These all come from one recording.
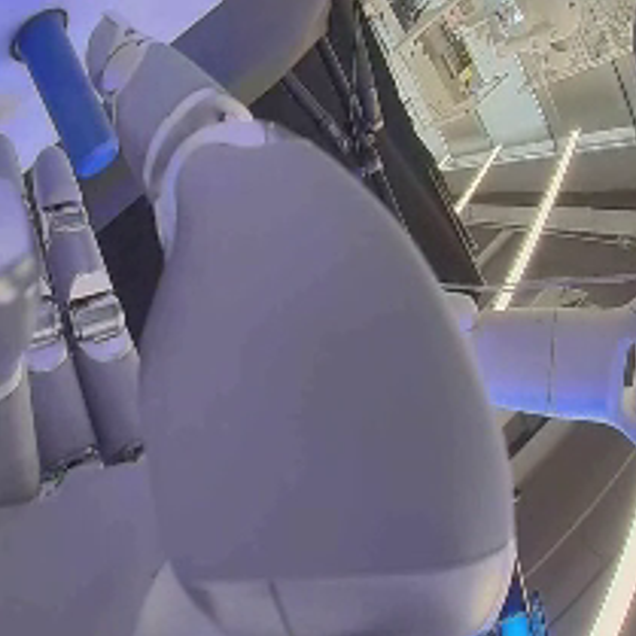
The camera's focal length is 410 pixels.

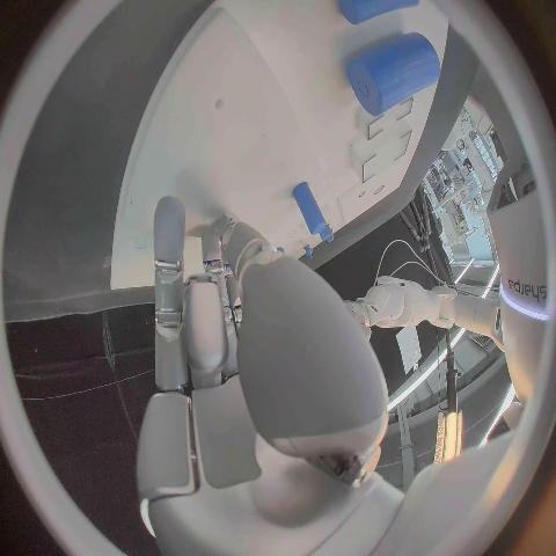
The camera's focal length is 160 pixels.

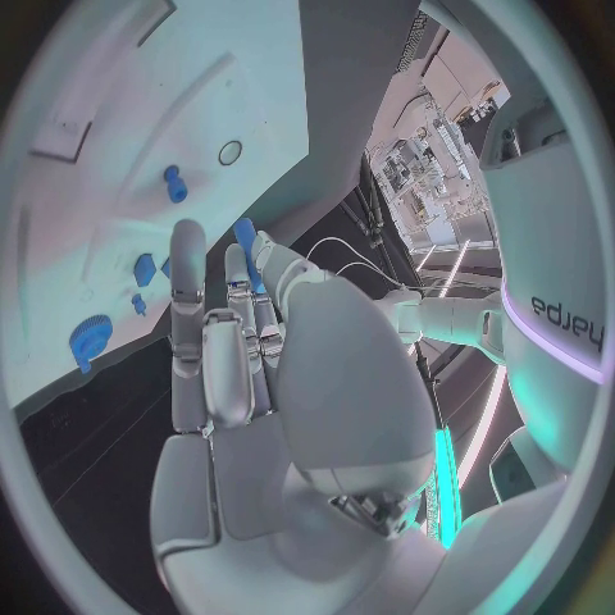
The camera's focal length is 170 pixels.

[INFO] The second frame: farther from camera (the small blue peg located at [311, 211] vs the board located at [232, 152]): The small blue peg
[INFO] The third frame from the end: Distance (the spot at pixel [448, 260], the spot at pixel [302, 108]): 1.117 m
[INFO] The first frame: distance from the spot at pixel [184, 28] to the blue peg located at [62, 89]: 0.124 m
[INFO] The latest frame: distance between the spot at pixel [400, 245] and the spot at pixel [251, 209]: 1.570 m
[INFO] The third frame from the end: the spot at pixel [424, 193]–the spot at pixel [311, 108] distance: 1.045 m
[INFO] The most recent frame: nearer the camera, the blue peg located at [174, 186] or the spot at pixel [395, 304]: The blue peg located at [174, 186]
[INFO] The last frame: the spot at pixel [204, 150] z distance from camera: 0.098 m
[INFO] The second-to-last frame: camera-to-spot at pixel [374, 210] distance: 0.360 m
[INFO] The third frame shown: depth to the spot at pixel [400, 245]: 1.408 m
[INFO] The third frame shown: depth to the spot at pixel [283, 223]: 0.402 m
